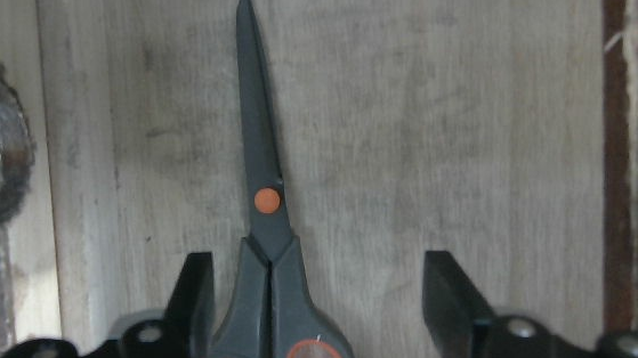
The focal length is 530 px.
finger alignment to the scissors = 0.015 m to the left; 0.039 m down.
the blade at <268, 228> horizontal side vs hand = Left.
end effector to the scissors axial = 0.039 m.
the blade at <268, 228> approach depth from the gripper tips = 0.047 m.
